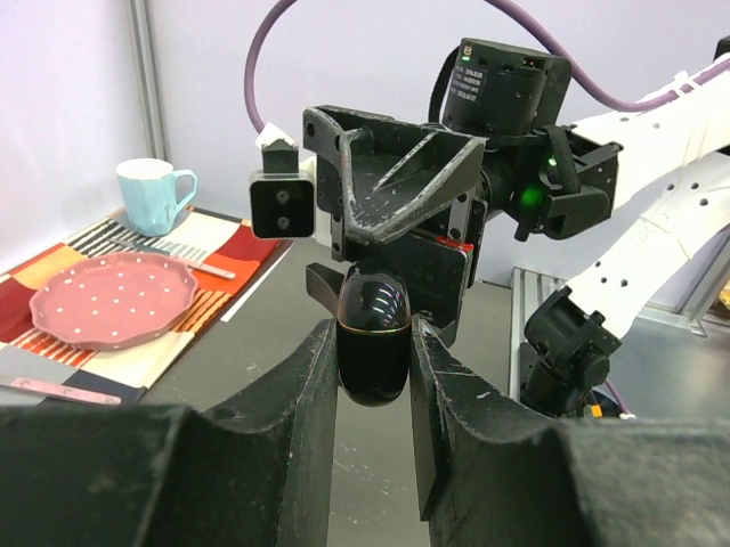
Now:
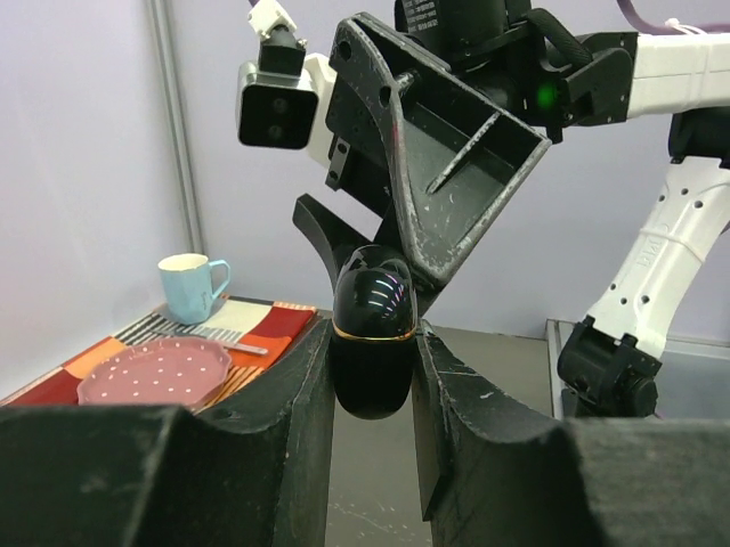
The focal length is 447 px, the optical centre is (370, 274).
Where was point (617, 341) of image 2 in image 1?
[586, 316]
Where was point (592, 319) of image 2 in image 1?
[569, 290]
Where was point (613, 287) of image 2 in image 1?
[597, 265]
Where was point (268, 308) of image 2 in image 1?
[236, 226]
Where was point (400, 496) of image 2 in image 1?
[363, 437]
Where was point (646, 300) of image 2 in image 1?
[624, 284]
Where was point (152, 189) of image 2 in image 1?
[107, 77]
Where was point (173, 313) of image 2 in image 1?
[133, 223]
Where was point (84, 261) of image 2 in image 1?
[29, 157]
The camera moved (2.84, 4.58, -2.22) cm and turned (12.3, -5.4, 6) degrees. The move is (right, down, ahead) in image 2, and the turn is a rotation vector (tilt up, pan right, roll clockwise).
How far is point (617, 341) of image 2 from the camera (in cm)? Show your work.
In image 1: (586, 316)
Lens distortion: small
With the camera's turn undone = (586, 316) rotated by (-12.3, 5.4, -6) degrees = (660, 393)
Shift in y = 393 − 341 = 52 px
Pixels from centre = 393 − 274 = 119 px
Depth = (focal length × move down − pixels from centre × move ahead) / shift = (447 × 4.58 − 119 × (-2.22)) / 52 = (2047.26 − (-264.18)) / 52 = 2311.44 / 52 = 44.5 cm
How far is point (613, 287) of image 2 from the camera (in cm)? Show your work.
In image 1: (597, 265)
Lens distortion: small
With the camera's turn undone = (597, 265) rotated by (-12.3, 5.4, -6) degrees = (659, 336)
Shift in y = 336 − 287 = 49 px
Pixels from centre = 336 − 274 = 62 px
Depth = (focal length × move down − pixels from centre × move ahead) / shift = (447 × 4.58 − 62 × (-2.22)) / 49 = (2047.26 − (-137.64)) / 49 = 2184.9 / 49 = 44.6 cm
